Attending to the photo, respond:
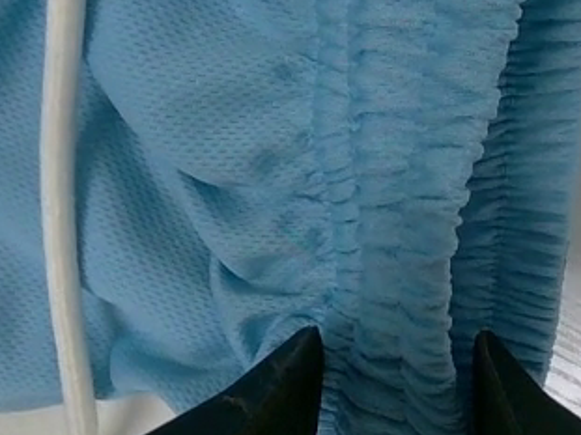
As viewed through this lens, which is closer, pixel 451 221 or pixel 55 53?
pixel 451 221

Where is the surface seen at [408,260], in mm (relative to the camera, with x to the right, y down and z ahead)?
(23, 8, 141)

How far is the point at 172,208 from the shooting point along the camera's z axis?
0.17 metres

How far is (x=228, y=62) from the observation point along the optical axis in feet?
0.50

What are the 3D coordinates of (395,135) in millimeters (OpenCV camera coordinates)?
(20, -15, 138)

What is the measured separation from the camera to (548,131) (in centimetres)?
14.1

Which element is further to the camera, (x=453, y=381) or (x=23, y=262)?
(x=23, y=262)

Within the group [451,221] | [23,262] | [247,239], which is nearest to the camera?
[451,221]

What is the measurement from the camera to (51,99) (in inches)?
6.46

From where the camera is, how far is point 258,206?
15.9cm

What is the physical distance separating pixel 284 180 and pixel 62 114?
0.161 ft

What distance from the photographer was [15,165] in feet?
0.58

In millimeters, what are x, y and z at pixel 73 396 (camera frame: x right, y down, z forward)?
(-51, 44, 186)

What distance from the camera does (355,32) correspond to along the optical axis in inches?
5.45

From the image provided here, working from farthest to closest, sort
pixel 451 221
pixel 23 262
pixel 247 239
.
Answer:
1. pixel 23 262
2. pixel 247 239
3. pixel 451 221

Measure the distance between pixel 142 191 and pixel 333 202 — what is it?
0.155ft

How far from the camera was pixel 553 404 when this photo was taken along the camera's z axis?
0.318 feet

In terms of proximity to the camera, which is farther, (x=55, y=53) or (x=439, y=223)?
(x=55, y=53)

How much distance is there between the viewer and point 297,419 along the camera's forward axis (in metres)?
0.12

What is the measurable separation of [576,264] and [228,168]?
0.260ft

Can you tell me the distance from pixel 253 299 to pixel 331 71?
0.05 meters

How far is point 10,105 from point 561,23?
119 mm

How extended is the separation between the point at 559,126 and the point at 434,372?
55 mm
